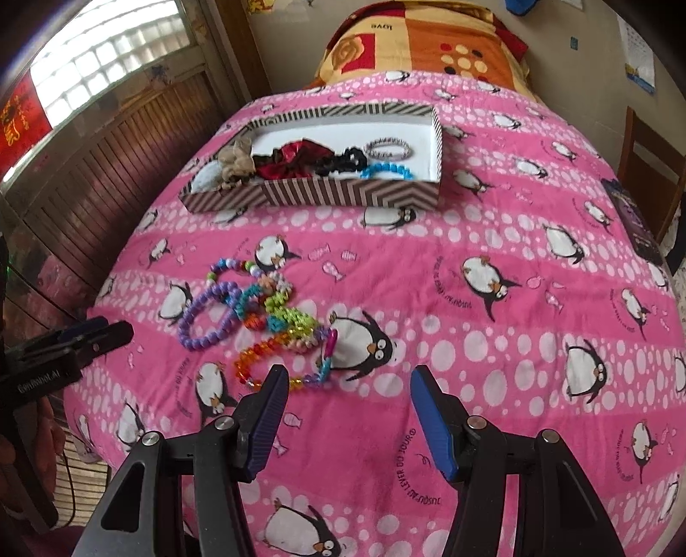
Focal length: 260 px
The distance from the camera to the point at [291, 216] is 264 mm.
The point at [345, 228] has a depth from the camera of 241 mm.
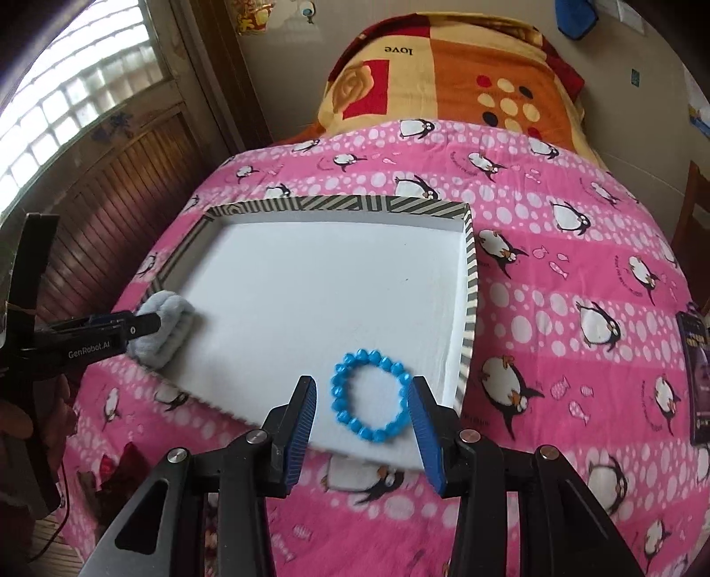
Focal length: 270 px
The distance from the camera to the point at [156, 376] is 223 mm.
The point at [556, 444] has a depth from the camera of 138 mm.
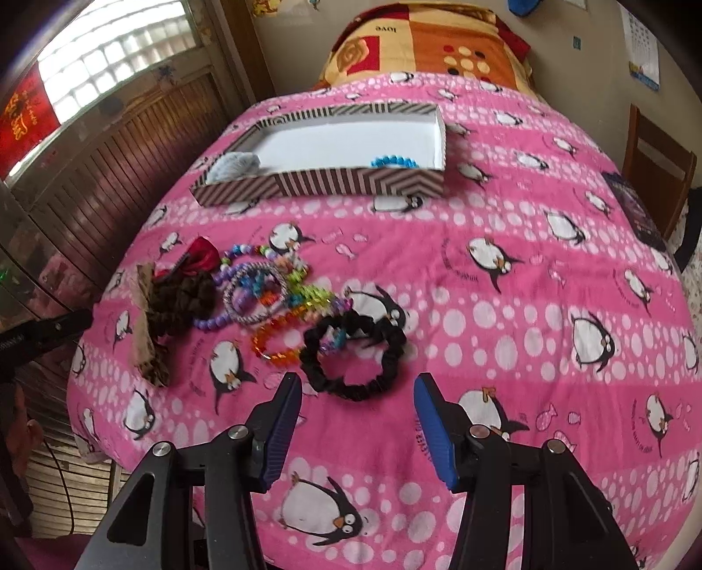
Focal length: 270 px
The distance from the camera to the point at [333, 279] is 219 mm.
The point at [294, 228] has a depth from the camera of 260 mm.
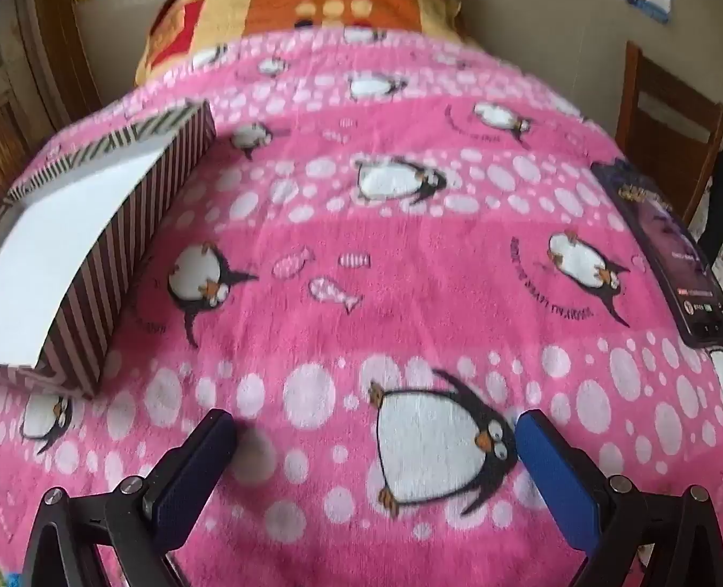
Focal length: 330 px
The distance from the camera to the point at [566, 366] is 111 mm.
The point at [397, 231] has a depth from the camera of 156 mm.
